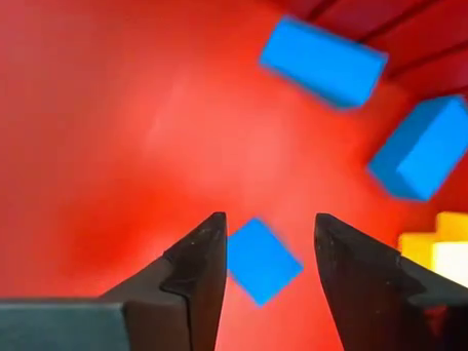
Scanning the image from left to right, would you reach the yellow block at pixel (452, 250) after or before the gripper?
After
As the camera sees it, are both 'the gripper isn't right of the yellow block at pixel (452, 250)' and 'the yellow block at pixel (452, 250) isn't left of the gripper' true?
Yes
